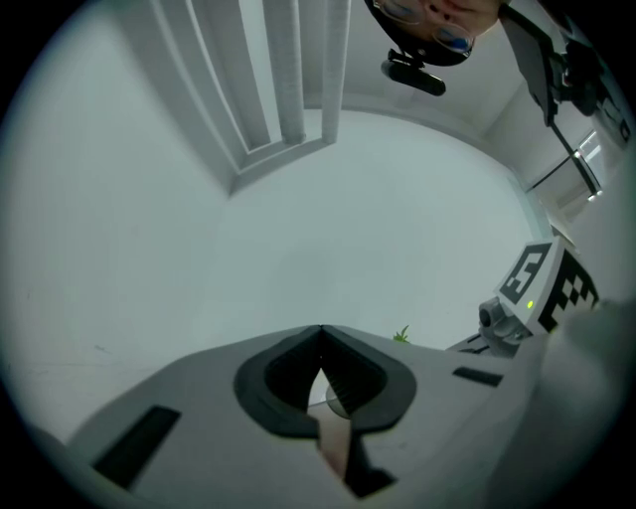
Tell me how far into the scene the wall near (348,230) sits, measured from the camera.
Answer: 0.57 meters
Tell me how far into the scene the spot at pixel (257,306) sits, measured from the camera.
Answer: 0.48 meters
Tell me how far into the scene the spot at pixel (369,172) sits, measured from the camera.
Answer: 0.66 meters
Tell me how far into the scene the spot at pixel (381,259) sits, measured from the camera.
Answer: 0.53 meters
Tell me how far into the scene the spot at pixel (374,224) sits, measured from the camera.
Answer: 0.58 meters
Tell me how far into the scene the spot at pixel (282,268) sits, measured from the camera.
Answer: 0.52 meters
